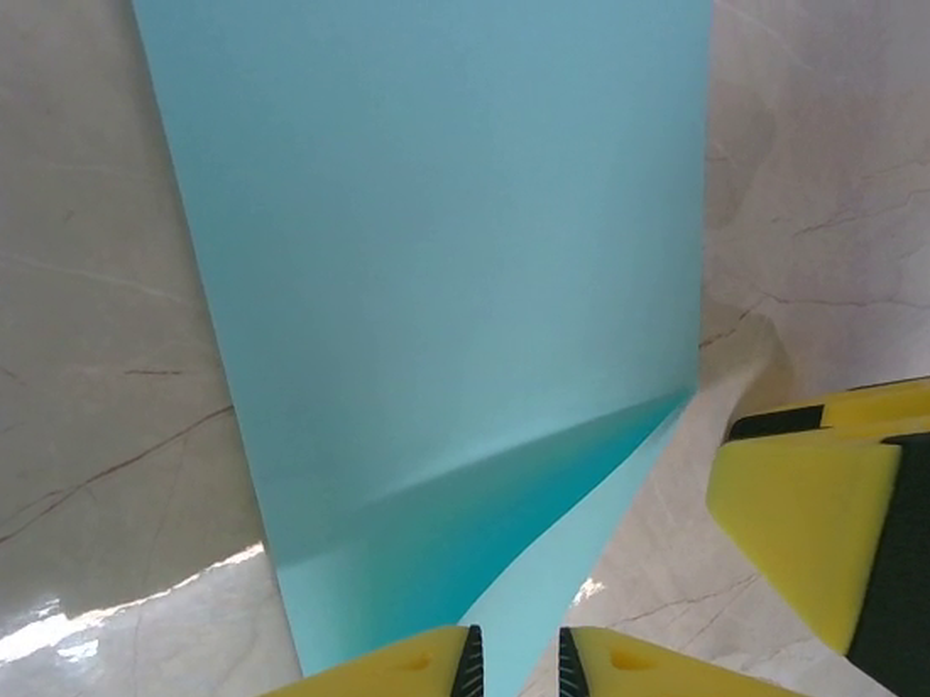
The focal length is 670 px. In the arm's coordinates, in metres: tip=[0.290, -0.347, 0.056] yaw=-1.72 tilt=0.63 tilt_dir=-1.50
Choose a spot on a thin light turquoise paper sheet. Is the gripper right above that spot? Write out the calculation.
Thin light turquoise paper sheet: at (443, 198)
Where the gripper would land: (403, 551)
Gap right in the image ≈ 0.010 m
Gap up in the image ≈ 0.061 m
Image right, in the arm's axes = (cos(yaw), sin(yaw)) = (cos(-1.72), sin(-1.72)) = (-0.149, -0.989)
Image up, in the arm's axes = (-sin(yaw), cos(yaw)) = (0.989, -0.149)
Move = gap right · image right + gap up · image up = 0.010 · (-0.149, -0.989) + 0.061 · (0.989, -0.149) = (0.059, -0.019) m
New position = tip + move = (0.290, -0.347) + (0.059, -0.019) = (0.349, -0.366) m
Distance to move = √(0.059² + (-0.019)²) = 0.062 m
Lined up (within 0.02 m)? 0.062 ≥ 0.02, so no
